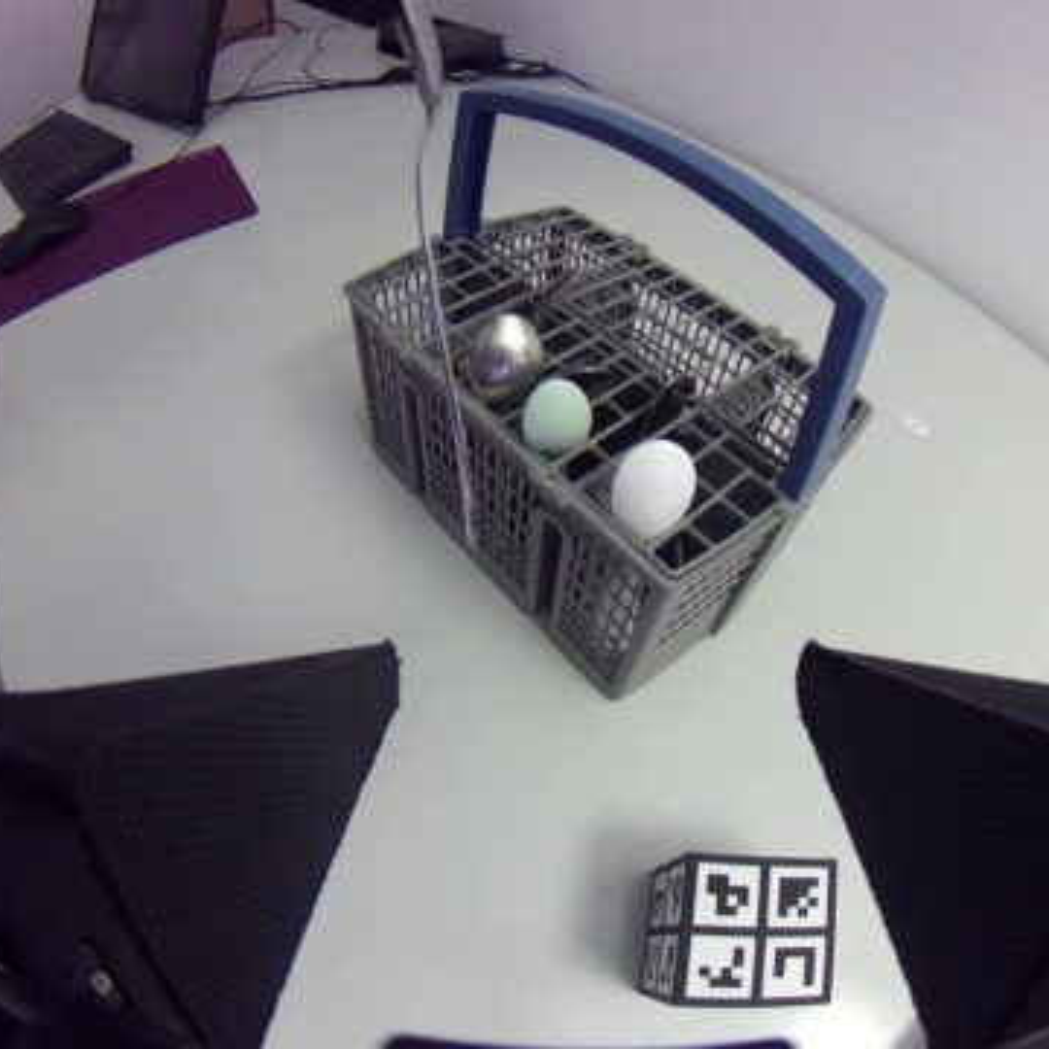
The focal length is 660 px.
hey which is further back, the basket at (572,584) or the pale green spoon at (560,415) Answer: the basket
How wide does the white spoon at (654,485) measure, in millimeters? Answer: 32 millimeters
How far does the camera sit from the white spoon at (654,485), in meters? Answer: 0.211 meters
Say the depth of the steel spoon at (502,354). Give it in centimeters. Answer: 24.4 centimeters
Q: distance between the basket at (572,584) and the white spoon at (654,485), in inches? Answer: 3.1 inches
